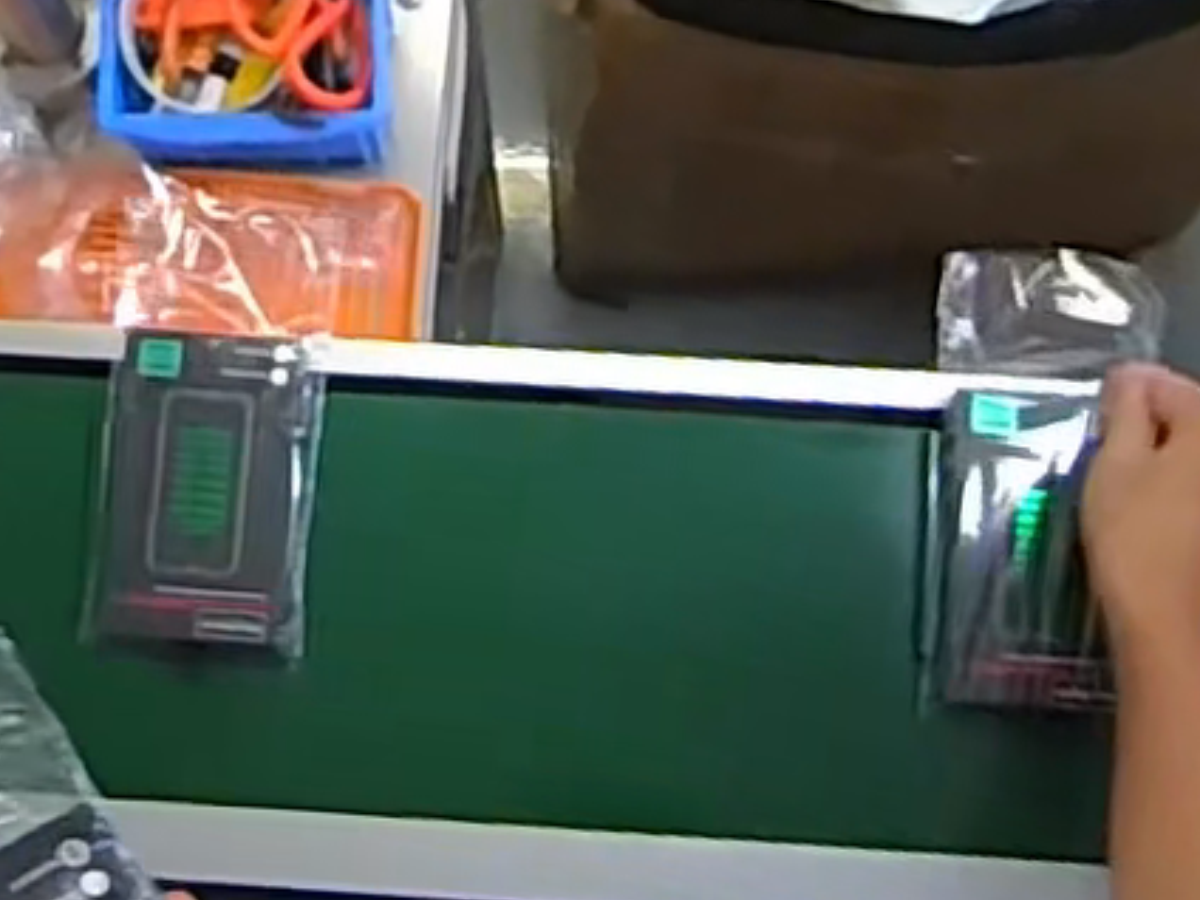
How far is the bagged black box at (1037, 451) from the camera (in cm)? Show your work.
Endpoints: (1051, 248), (1031, 709)
Actual span: about 19.4 cm
Apparent span = sqrt((1051 - 1031)^2 + (709 - 248)^2) = 461 px
Focal length: about 1660 px
Distance = focal length * actual span / apparent span = 1660 * 19.4 / 461 = 69.9 cm
